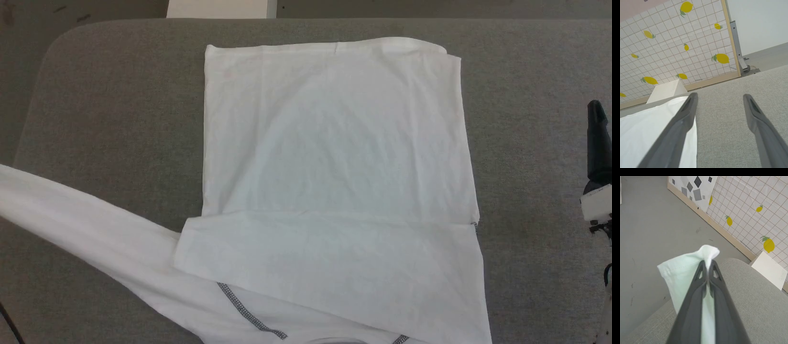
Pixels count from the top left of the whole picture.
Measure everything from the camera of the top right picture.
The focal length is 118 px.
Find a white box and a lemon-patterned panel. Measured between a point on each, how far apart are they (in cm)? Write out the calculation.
White box: pixel (666, 92), depth ≈ 85.6 cm
Lemon-patterned panel: pixel (671, 47), depth ≈ 77.5 cm
Difference in the image plane ≈ 30.5 cm
Depth difference = 85.6 - 77.5 = 8.1 cm
Distance = √(difference in the image plane² + depth difference²) = √(30.5² + 8.1²) = 31.6 cm
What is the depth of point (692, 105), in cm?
9.1
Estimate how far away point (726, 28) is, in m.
0.710
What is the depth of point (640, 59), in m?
0.819
